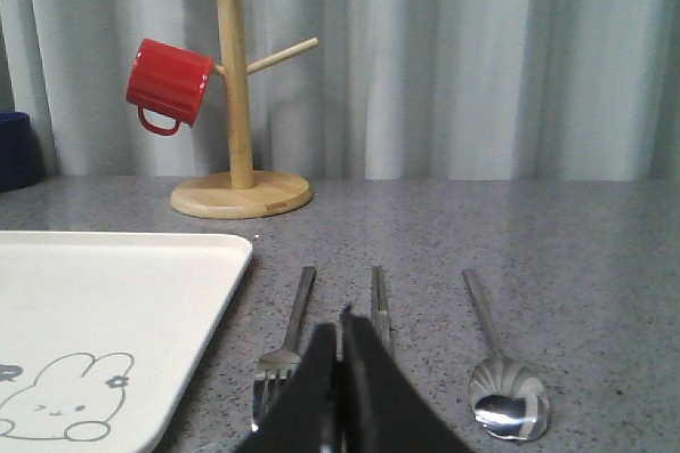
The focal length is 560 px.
Prompt: if the hand moves 20 inches straight ahead, does it still fall short of the white plate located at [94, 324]
Response: No.

Prompt: how far left or right do the fingers have to go to be in line with the white plate
(Unit: inches)
Response: Left 6.1 inches.

